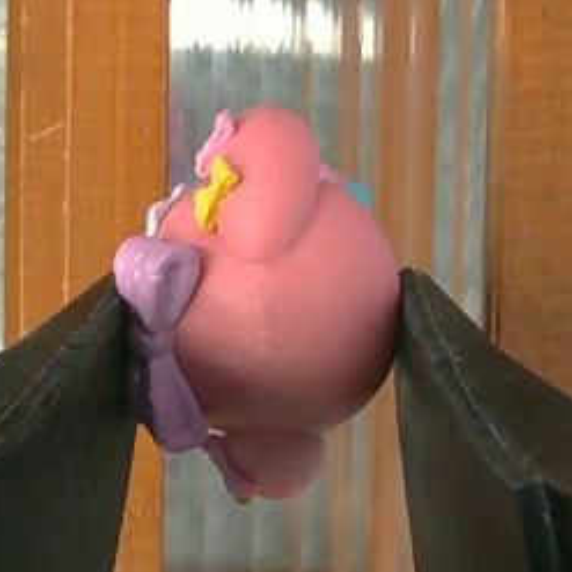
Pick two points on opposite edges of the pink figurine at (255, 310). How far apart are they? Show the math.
Real span ≈ 4.7 cm
Edges: (158, 441), (349, 186)
Span in pixels = sqrt((349 - 158)^2 + (441 - 186)^2) = 319 px
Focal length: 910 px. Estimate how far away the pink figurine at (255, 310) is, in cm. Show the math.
Distance = focal length * real span / span in pixels = 910 * 4.7 / 319 = 13.4 cm
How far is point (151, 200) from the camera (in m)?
0.18
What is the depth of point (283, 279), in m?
0.13
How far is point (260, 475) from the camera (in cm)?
13.9
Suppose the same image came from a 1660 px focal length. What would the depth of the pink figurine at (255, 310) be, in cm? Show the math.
Distance = focal length * real span / span in pixels = 1660 * 4.7 / 319 = 24.5 cm
